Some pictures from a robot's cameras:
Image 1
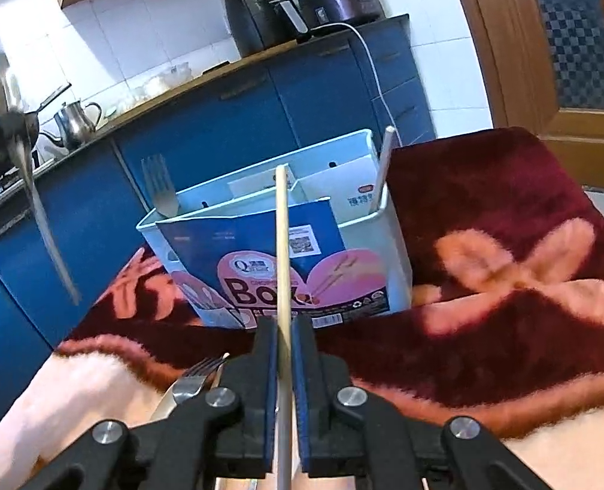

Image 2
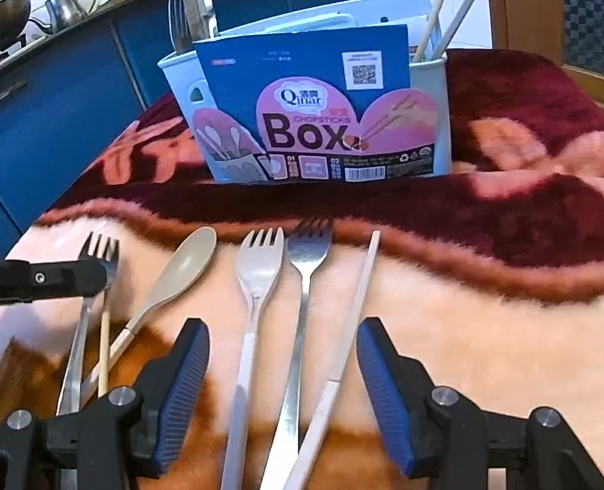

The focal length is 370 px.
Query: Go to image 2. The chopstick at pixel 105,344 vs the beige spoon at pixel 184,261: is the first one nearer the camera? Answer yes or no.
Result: Yes
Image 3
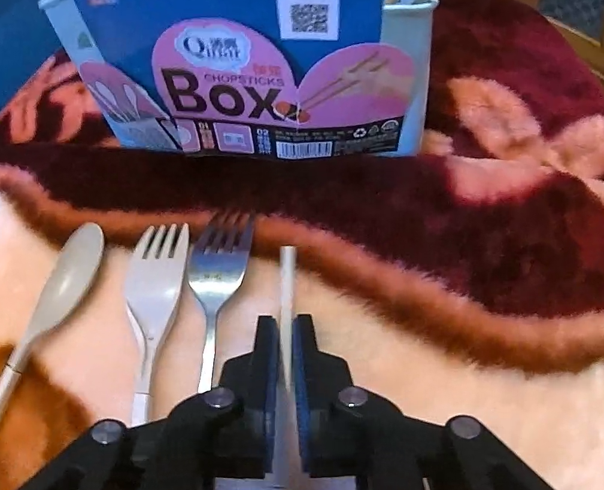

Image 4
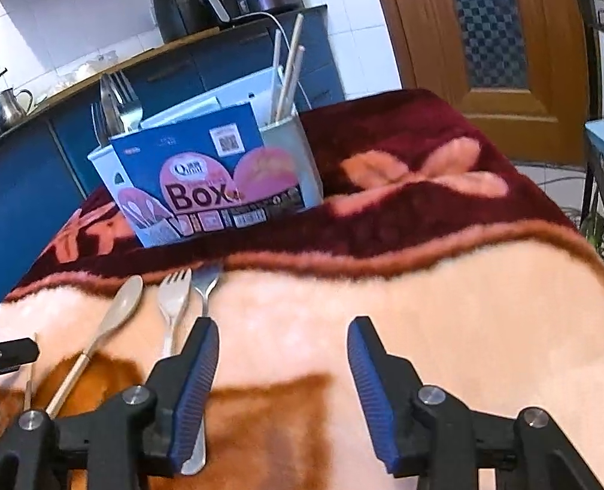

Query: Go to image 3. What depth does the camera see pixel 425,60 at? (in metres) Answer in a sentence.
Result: The photo places pixel 425,60 at a depth of 0.14 metres.
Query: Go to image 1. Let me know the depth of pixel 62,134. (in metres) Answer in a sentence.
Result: Pixel 62,134 appears at a camera distance of 0.95 metres.
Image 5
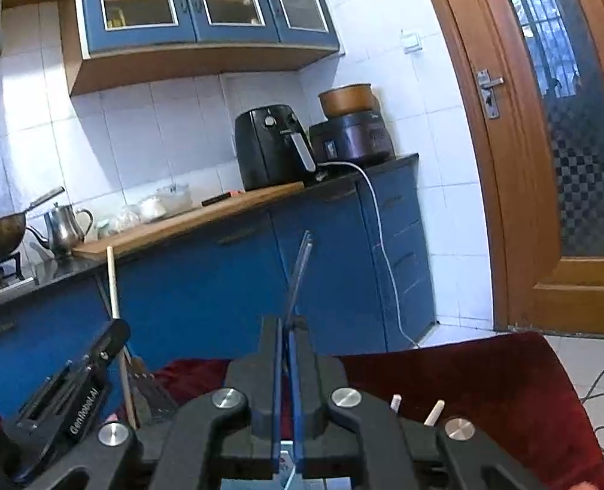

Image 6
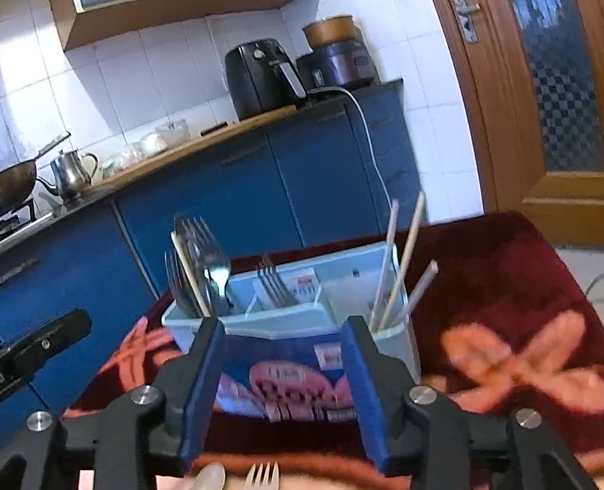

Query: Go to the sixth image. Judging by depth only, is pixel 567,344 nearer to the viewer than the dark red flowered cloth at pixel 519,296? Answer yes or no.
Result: Yes
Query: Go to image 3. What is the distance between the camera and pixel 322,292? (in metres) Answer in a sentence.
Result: Measured from the camera, pixel 322,292 is 0.14 metres away.
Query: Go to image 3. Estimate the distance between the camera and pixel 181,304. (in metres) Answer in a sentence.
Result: From the lens, pixel 181,304 is about 0.14 metres away.
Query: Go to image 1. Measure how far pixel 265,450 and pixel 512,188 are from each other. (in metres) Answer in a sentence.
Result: Measured in 3D, the distance from pixel 265,450 to pixel 512,188 is 0.34 metres.
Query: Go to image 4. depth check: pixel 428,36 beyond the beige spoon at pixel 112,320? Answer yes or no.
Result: Yes
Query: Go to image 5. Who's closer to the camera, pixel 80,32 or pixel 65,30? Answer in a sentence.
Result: For pixel 80,32 versus pixel 65,30, closer to the camera is pixel 80,32.
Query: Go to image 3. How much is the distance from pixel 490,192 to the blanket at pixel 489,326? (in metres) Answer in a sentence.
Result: The actual distance between pixel 490,192 and the blanket at pixel 489,326 is close to 0.06 metres.
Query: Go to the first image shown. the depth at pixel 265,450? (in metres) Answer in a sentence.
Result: Pixel 265,450 has a depth from the camera of 0.07 metres.
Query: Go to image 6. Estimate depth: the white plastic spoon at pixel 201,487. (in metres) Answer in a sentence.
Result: The distance from the camera to the white plastic spoon at pixel 201,487 is 0.23 metres.
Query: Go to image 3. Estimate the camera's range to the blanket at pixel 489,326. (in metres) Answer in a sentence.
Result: The photo places the blanket at pixel 489,326 at a depth of 0.12 metres.
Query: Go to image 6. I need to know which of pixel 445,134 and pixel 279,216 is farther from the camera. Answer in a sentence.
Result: Of pixel 445,134 and pixel 279,216, the one farther from the camera is pixel 445,134.
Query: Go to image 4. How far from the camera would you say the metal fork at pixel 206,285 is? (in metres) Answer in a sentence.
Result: The range from the camera to the metal fork at pixel 206,285 is 0.25 metres.
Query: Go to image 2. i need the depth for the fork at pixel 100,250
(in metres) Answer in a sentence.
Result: The fork at pixel 100,250 is at a depth of 0.20 metres.
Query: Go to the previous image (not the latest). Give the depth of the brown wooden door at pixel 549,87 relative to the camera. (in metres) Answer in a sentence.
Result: The range from the camera to the brown wooden door at pixel 549,87 is 0.95 metres.
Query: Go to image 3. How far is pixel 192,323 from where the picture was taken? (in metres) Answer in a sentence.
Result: Along the camera's viewing axis, pixel 192,323 is 0.13 metres out.
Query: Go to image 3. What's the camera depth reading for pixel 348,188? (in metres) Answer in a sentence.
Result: From where the picture was taken, pixel 348,188 is about 0.16 metres away.
